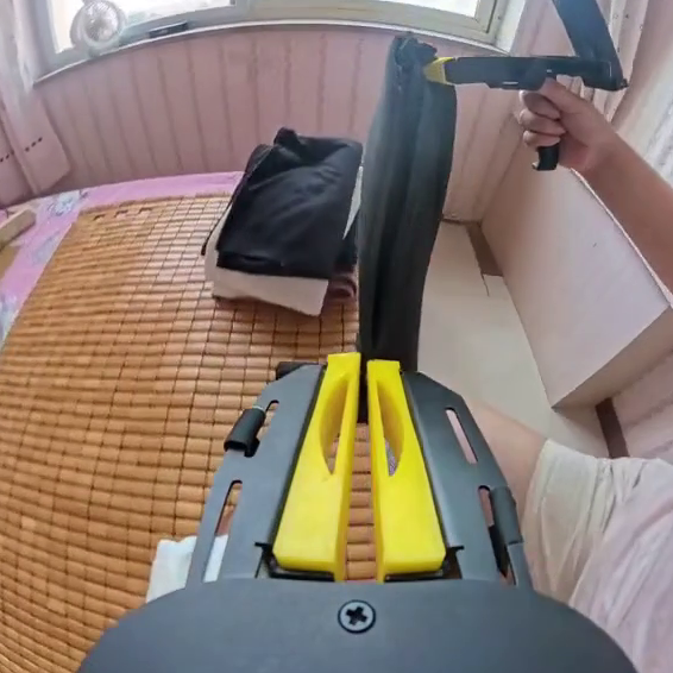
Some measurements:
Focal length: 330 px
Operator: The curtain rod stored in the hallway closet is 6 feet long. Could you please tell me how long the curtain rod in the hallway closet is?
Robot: The curtain rod is 6 feet long.
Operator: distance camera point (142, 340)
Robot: Around 63.9 cm.
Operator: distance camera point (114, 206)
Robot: Around 94.7 cm.
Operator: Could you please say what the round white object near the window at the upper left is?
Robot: It looks like a small fan.
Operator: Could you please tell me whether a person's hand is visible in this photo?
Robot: Yes, it is.
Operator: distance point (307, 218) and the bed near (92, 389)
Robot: Around 53.6 cm.
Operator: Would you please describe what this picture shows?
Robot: A gripper with yellow jaws and another handheld tool hold a dark piece of fabric beside a stack of folded clothes on a brown woven mat, in a room with pink walls.
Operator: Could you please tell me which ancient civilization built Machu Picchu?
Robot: The Inca
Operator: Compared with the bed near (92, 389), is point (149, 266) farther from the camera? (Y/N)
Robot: Y.
